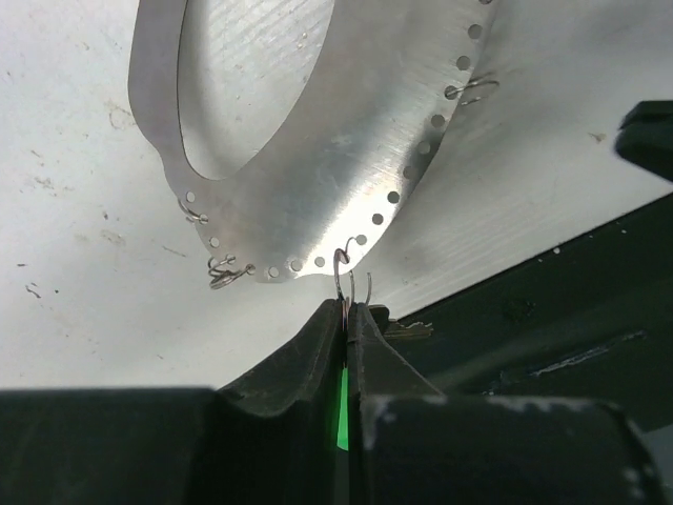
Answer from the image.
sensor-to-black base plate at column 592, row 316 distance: 211 mm
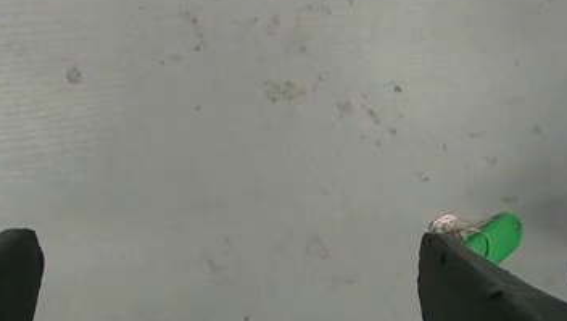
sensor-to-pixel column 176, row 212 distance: 323 mm
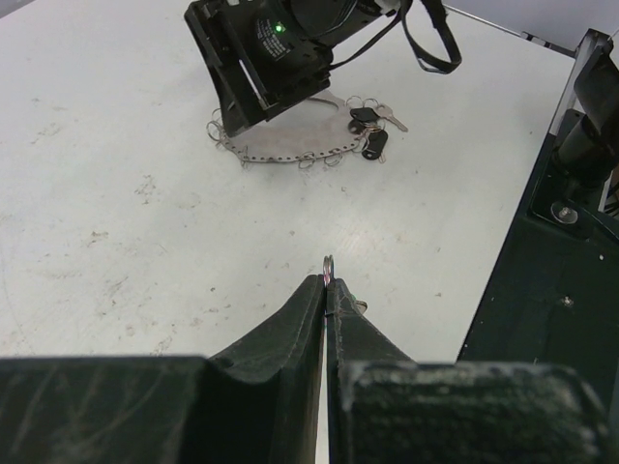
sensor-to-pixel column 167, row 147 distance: 480 mm
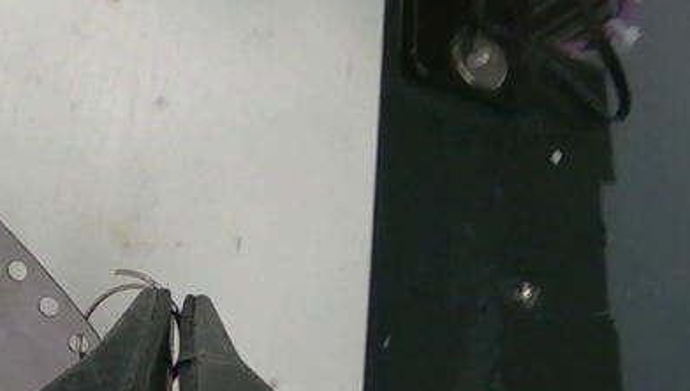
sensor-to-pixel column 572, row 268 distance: 362 mm
